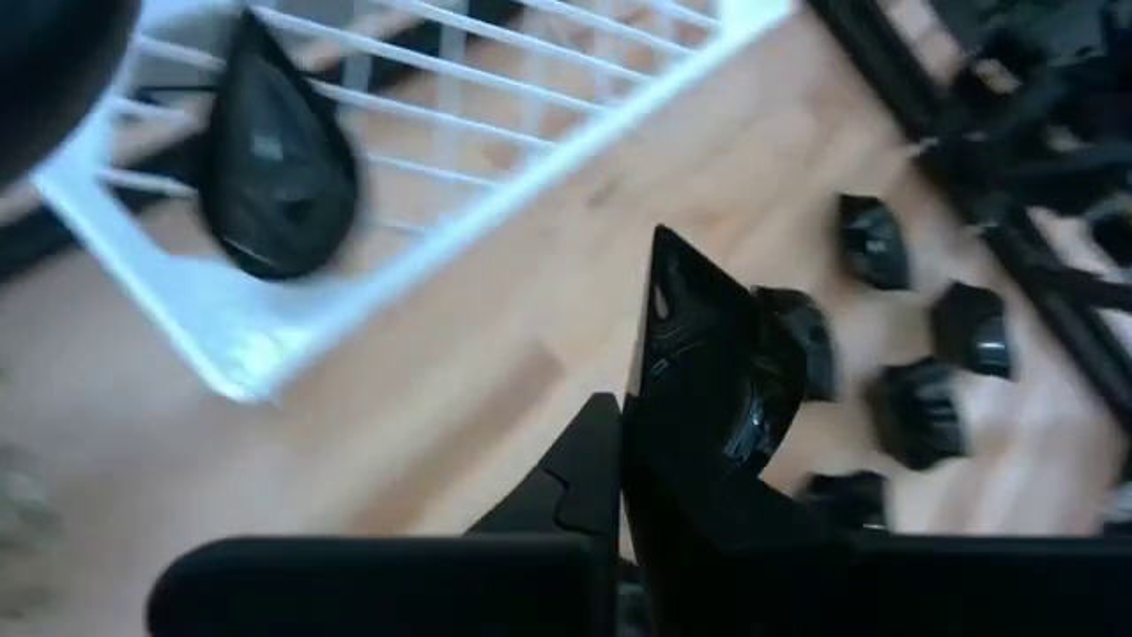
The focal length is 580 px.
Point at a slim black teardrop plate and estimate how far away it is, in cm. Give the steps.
Location: (280, 195)
Edge pixels: (271, 279), (290, 60)
Apparent size = √((290 - 271)² + (279 - 60)²) = 220 px
True size ≈ 7.5 cm
Distance = focal length × true size / apparent size = 580 × 7.5 / 220 = 19.8 cm
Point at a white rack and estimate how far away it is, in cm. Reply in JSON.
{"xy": [257, 324], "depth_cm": 17.8}
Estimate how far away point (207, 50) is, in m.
0.20
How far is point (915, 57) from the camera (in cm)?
60.6
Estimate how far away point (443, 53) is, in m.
0.40
